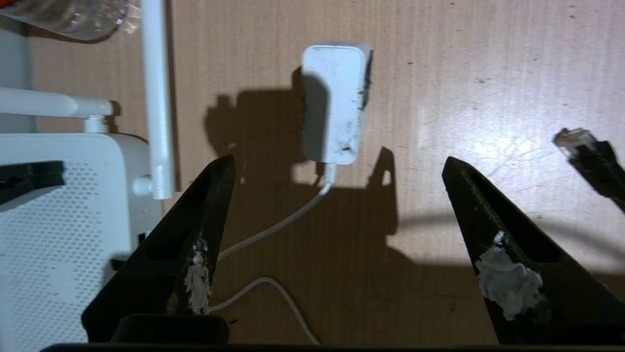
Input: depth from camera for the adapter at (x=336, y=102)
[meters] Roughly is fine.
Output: 0.16 m
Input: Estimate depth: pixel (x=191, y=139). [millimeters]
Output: 250 mm
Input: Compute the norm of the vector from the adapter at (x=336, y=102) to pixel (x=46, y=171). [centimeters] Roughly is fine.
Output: 21 cm
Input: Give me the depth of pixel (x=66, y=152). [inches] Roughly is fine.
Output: 9 in
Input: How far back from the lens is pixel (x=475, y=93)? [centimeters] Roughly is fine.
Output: 20 cm
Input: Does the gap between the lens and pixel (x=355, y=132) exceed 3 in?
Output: Yes
